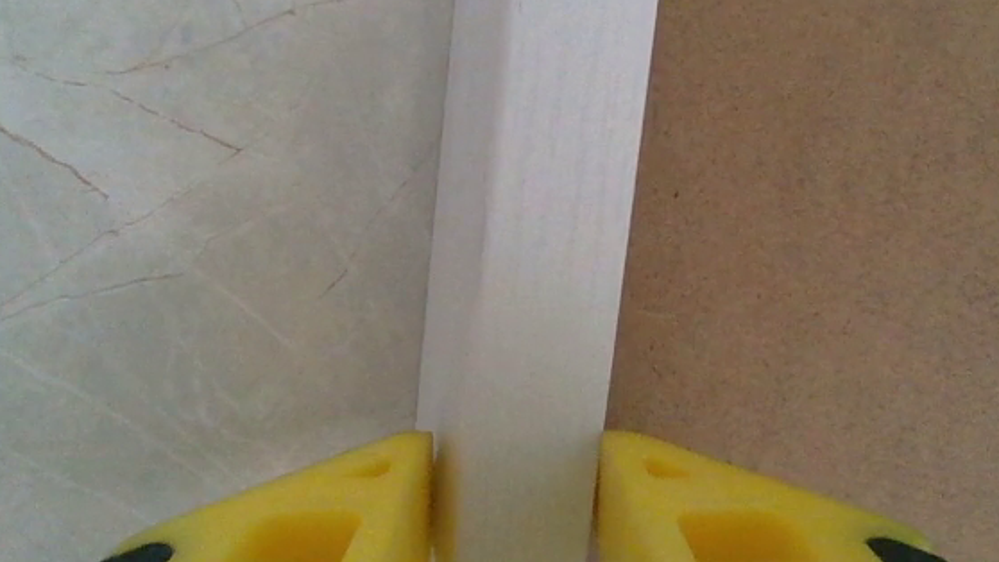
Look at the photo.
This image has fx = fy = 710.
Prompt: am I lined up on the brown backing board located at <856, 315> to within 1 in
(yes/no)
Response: No

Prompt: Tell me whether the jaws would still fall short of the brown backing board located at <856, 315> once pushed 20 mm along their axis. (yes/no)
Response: Yes

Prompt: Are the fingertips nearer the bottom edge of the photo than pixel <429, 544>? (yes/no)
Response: No

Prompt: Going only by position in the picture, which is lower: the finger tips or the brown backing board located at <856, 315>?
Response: The finger tips

